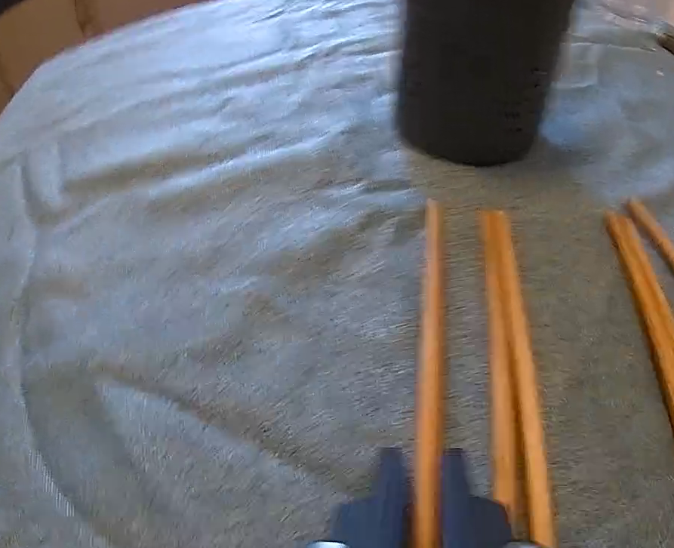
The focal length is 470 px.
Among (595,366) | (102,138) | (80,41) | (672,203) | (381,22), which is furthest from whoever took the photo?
(80,41)

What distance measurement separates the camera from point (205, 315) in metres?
0.164

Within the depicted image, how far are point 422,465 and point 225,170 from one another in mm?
162

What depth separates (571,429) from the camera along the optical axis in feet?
0.402

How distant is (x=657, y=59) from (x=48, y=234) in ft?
1.500

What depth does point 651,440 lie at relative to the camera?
11.5 cm

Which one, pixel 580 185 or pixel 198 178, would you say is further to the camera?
pixel 198 178

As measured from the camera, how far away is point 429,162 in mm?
207

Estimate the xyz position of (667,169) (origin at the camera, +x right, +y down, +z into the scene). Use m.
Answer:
(0.173, -0.064, 0.201)

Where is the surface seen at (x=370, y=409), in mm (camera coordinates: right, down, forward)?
(9, 40, 135)

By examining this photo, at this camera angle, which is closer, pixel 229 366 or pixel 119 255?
pixel 229 366

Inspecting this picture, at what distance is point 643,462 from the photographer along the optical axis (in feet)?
0.366

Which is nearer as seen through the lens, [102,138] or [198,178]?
[198,178]

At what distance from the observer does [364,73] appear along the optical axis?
0.890ft

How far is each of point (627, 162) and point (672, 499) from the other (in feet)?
0.567

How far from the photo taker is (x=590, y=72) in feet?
0.887

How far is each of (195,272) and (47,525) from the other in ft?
0.359

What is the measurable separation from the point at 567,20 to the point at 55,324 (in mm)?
241

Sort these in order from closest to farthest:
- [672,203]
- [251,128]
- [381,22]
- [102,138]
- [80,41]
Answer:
[672,203], [251,128], [102,138], [381,22], [80,41]

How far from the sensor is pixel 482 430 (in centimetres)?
12.7

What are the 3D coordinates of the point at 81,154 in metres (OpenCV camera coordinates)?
(-0.162, -0.079, 0.254)

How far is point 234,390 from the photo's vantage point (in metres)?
0.143
